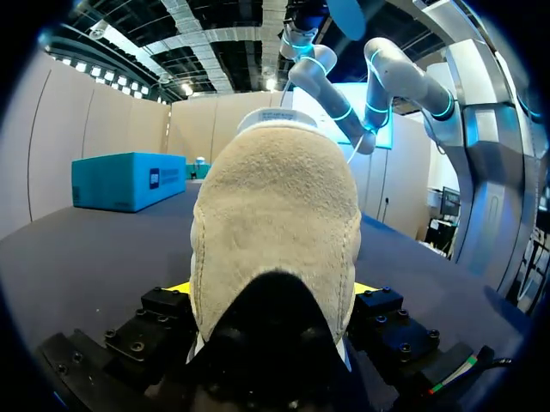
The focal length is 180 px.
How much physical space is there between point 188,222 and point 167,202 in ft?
0.639

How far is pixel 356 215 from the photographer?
0.066 m

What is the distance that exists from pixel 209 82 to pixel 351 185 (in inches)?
235.01

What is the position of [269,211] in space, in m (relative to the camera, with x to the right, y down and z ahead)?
(-0.001, 0.000, 0.061)

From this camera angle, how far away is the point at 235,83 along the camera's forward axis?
4.484 metres

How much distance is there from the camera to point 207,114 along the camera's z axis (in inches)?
85.97

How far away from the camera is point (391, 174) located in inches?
82.51

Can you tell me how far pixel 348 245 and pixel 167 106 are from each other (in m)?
3.183

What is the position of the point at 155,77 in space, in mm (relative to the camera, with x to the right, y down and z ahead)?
(-3383, -3825, 3340)

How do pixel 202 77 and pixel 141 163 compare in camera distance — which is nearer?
pixel 141 163

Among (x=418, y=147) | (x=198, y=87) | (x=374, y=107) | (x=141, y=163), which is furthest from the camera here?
(x=198, y=87)

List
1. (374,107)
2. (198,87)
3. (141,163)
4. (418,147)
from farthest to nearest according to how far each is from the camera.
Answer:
(198,87) → (418,147) → (374,107) → (141,163)

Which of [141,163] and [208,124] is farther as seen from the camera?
[208,124]

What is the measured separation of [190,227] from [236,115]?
226.9cm

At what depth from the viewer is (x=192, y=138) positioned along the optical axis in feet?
7.494

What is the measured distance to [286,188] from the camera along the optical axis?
62mm

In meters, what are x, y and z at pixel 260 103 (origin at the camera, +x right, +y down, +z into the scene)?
(-0.163, -1.384, 2.063)

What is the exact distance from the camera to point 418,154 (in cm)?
197.4

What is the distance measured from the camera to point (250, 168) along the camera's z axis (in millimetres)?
61

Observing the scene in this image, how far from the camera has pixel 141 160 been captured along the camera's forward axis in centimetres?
33.7

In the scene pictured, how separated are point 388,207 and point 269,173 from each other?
2669 millimetres

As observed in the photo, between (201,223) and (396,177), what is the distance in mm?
2723

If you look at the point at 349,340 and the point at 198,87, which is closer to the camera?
the point at 349,340
